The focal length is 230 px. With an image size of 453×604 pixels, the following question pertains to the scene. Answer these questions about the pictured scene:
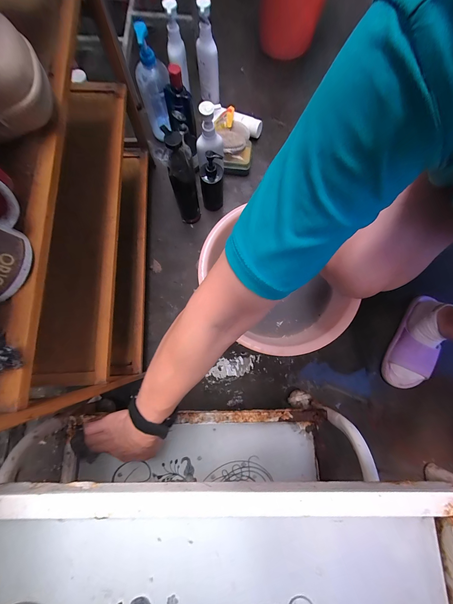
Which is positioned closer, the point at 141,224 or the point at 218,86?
the point at 141,224

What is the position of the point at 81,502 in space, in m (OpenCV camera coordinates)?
(-0.123, 0.170, 0.197)

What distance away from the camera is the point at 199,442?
466 millimetres

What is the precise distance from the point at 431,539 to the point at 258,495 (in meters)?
0.16

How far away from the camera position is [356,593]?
0.645ft

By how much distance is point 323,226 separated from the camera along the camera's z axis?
15.4 cm

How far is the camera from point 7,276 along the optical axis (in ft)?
0.72

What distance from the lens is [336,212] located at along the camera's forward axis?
147 millimetres

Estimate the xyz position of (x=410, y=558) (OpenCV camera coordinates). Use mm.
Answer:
(160, 223, 202)

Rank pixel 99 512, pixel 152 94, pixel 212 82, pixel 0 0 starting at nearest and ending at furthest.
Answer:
pixel 99 512 → pixel 0 0 → pixel 152 94 → pixel 212 82

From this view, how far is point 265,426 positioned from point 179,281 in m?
0.44

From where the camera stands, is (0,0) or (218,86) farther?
(218,86)

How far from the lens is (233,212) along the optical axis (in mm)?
592

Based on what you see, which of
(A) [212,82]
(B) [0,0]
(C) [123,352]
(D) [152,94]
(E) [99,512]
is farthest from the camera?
(A) [212,82]

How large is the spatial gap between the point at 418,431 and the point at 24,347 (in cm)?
84.9

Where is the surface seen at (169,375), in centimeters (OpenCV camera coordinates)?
(-6.6, 8.6, 27.1)

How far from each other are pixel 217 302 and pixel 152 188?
0.65 m

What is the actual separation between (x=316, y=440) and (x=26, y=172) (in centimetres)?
62.0

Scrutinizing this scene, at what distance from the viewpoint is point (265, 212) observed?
0.562ft

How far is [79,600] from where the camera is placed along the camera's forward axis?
19.4cm

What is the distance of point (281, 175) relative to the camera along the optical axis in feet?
0.52

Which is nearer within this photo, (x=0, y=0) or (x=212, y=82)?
(x=0, y=0)

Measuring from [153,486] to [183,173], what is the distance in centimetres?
58.2
